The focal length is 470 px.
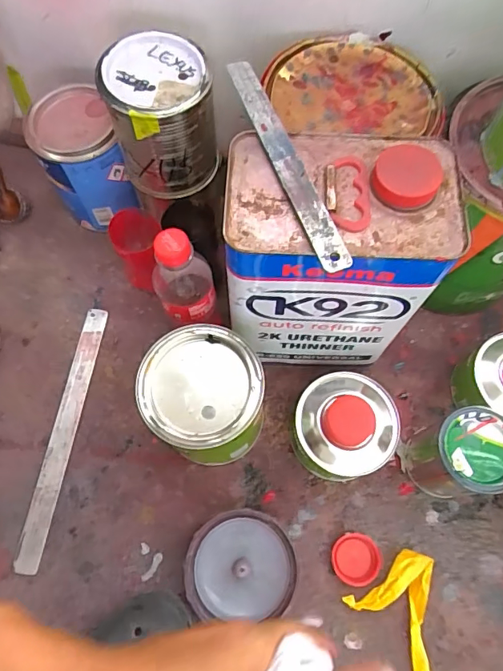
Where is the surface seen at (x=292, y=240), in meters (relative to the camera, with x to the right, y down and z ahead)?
(0.028, -0.065, 0.322)

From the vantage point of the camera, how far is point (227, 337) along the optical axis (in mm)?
417

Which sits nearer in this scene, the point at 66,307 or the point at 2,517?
the point at 2,517

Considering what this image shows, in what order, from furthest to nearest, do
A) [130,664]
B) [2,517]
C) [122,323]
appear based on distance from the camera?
[122,323], [2,517], [130,664]

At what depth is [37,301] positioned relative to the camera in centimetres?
58.0

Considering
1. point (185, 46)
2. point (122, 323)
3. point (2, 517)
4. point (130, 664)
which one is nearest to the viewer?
point (130, 664)

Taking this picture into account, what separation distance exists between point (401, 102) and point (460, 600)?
0.48 metres

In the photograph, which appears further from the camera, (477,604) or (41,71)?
(41,71)

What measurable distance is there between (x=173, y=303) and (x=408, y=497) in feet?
1.04

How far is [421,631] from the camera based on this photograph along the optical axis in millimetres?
452

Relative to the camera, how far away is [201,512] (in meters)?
0.49

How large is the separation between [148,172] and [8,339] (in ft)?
0.87

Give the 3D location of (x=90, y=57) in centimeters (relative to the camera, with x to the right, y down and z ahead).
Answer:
(-18.3, -31.5, 53.3)

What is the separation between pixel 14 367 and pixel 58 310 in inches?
3.31

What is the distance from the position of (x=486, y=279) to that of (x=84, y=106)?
479mm

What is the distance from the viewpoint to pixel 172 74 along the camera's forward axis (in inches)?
16.74

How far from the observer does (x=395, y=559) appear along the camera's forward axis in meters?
0.46

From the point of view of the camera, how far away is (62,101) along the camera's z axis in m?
0.53

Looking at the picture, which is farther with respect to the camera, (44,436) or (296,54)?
(44,436)

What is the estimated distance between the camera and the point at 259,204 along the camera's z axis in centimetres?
33.4

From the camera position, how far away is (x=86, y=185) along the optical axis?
0.52 m

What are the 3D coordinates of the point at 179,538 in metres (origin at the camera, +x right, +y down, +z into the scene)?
(-0.074, 0.207, 0.481)

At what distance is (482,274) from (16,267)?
543 mm
